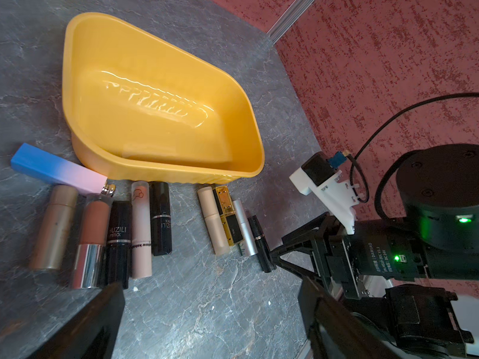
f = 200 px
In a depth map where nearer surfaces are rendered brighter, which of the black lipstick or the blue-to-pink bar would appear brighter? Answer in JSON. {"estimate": "the blue-to-pink bar"}
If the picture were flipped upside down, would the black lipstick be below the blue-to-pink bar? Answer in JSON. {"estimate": "no"}
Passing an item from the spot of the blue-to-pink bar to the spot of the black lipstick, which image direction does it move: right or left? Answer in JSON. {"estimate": "right"}
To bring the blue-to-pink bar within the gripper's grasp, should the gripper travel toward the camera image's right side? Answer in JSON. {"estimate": "no"}
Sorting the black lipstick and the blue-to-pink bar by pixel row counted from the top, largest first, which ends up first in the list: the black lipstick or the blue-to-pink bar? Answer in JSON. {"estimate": "the black lipstick"}
